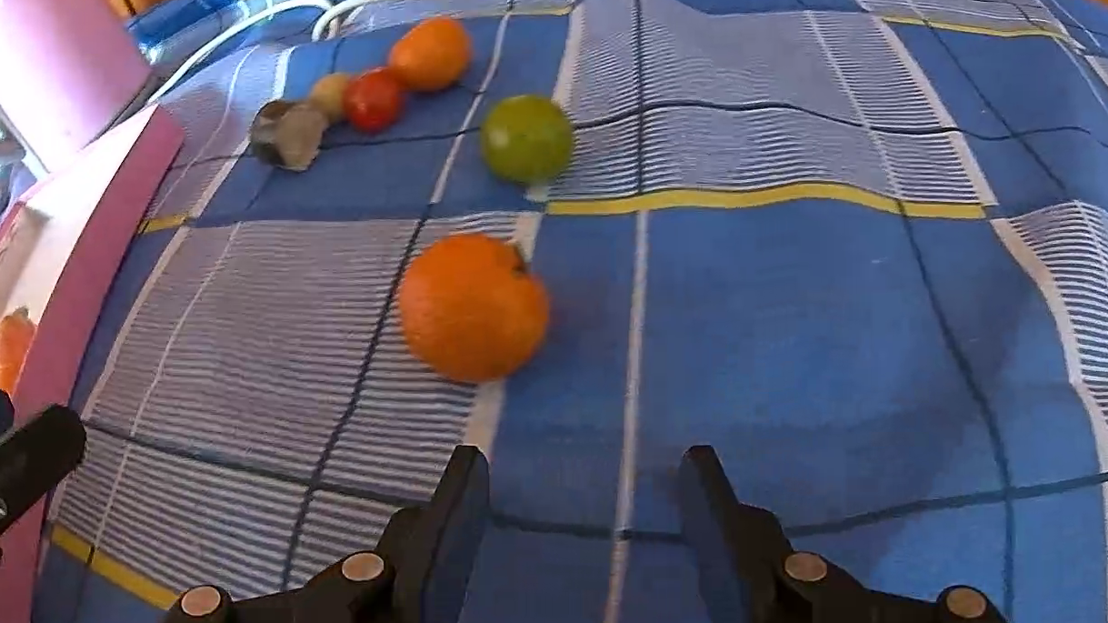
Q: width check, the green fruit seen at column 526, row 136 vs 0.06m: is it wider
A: No
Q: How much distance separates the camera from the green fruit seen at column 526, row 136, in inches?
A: Looks like 7.2in.
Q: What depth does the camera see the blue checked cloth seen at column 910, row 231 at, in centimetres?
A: I'd say 16.3cm.
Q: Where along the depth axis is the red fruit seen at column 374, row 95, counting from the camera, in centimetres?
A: Looks like 22.7cm.
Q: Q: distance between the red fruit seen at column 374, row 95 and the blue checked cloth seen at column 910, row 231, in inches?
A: Around 8.8in, point to point.
